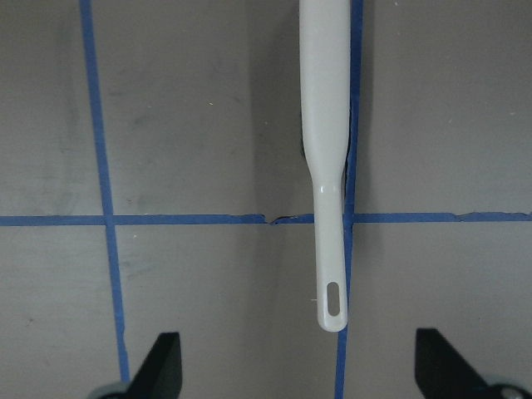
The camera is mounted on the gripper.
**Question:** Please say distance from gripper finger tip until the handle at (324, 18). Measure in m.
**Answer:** 0.238

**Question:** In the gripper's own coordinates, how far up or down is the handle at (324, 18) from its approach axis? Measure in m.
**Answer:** up: 0.183

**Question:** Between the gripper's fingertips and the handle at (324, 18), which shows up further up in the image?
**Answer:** the handle at (324, 18)

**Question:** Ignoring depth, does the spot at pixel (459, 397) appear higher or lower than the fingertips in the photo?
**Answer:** lower

